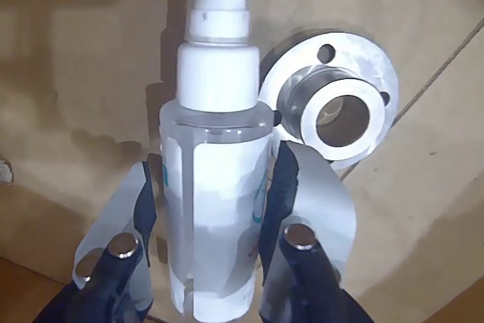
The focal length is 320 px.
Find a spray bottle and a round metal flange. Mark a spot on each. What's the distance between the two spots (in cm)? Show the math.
Spray bottle: pixel (214, 127), depth: about 9.1 cm
Round metal flange: pixel (333, 88), depth: about 10.3 cm
Difference across the image: about 4.2 cm
Depth difference = 10.3 - 9.1 = 1.2 cm
Straight-line distance = sqrt(difference across the image^2 + depth difference^2) = sqrt(4.2^2 + 1.2^2) = 4.4 cm
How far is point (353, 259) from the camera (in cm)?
16.0
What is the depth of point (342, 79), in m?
0.102
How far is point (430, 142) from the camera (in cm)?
13.0
